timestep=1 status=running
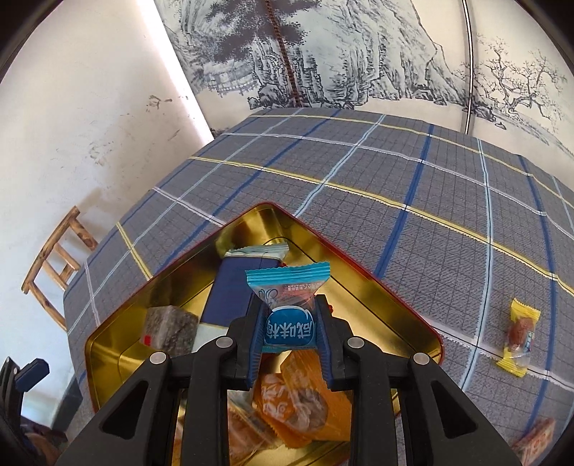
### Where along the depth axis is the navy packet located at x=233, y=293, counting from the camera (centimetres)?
15.5 cm

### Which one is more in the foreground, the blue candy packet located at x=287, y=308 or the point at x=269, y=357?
the blue candy packet located at x=287, y=308

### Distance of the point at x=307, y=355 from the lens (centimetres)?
11.3 cm

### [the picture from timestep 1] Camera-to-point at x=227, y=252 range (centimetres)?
18.2 cm

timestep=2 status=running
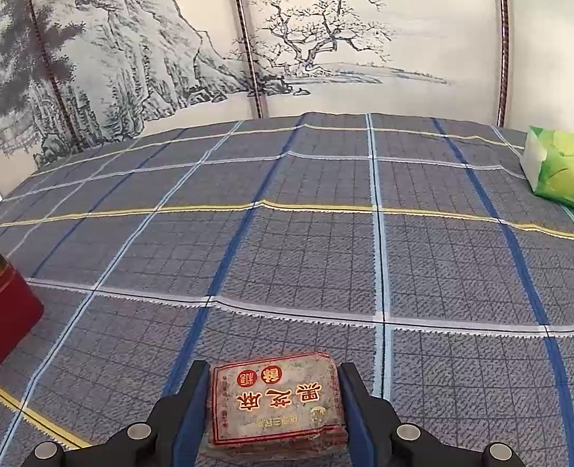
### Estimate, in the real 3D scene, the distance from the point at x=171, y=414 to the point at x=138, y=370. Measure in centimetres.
9.4 cm

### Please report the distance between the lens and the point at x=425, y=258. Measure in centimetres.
19.9 cm

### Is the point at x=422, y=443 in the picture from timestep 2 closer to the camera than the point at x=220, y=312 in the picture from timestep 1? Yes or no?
yes

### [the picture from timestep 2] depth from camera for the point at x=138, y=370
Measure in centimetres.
15.2 cm

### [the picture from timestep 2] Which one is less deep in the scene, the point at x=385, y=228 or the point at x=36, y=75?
the point at x=385, y=228

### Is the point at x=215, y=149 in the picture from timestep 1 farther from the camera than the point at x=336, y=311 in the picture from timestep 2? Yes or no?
yes

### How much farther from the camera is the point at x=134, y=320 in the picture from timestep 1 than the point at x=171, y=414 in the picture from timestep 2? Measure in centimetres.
8.1 cm

